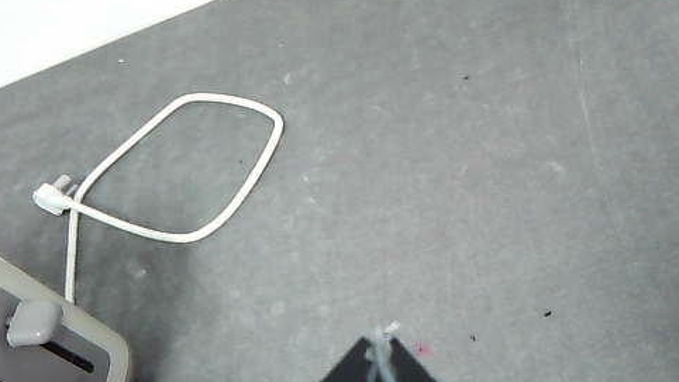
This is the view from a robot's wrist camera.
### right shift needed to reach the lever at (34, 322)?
No

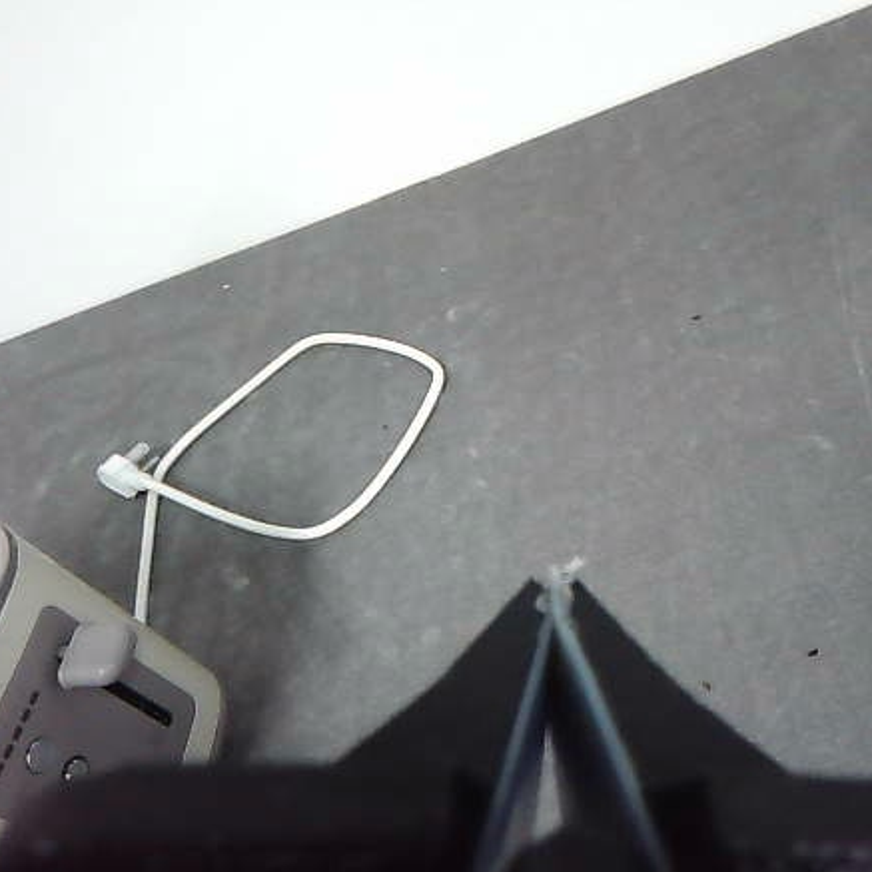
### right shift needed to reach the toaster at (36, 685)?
No

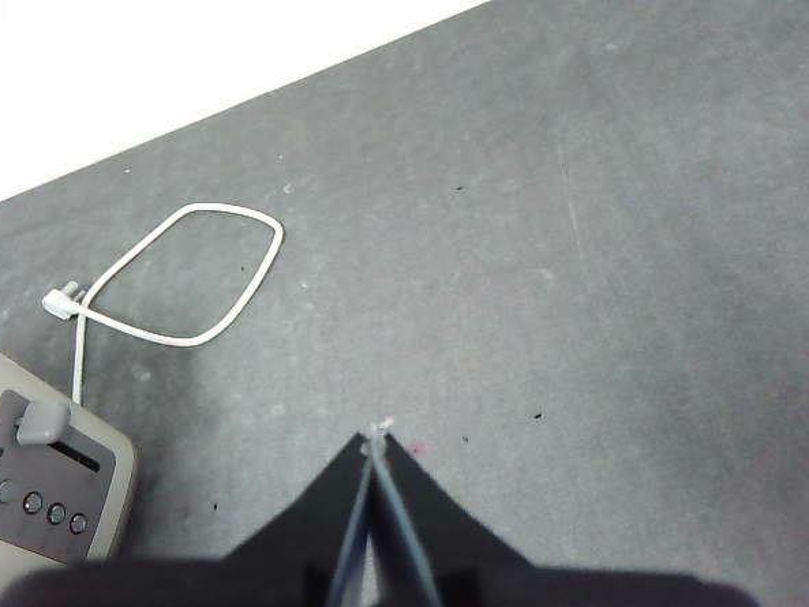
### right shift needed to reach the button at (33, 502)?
No

